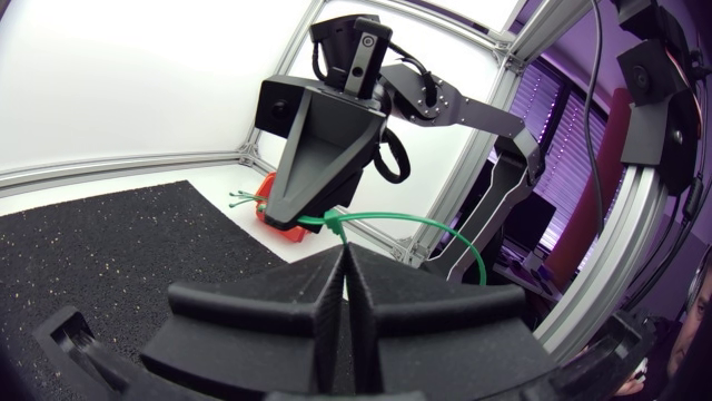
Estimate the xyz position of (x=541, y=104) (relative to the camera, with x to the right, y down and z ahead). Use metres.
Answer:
(2.097, -0.828, 2.014)

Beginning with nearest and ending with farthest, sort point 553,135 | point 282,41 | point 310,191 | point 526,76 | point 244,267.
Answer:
point 310,191 → point 244,267 → point 282,41 → point 553,135 → point 526,76

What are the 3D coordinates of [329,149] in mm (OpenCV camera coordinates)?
(-9, -18, 140)

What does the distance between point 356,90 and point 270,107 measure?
78mm

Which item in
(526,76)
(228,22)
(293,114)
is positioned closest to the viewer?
(293,114)

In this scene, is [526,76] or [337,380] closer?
[337,380]

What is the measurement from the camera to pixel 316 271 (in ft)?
0.22

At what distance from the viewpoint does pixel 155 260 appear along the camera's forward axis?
311mm

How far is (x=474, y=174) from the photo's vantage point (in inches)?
27.45

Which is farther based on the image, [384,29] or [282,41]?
[282,41]

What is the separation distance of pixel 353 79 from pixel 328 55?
0.317ft

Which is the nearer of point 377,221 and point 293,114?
point 293,114

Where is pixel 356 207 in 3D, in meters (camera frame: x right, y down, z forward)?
(0.038, 0.089, 0.859)

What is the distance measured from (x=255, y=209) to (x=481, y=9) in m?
0.86

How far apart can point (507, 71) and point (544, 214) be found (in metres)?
1.39

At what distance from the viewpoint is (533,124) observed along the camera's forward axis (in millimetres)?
2077

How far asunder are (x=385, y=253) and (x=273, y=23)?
85.0cm

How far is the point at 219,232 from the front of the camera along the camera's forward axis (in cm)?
47.5

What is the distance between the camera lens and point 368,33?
12.5cm

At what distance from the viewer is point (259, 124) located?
0.19m

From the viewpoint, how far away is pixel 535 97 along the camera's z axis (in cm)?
202.2

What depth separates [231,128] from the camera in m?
0.83

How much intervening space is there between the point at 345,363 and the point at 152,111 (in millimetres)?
701
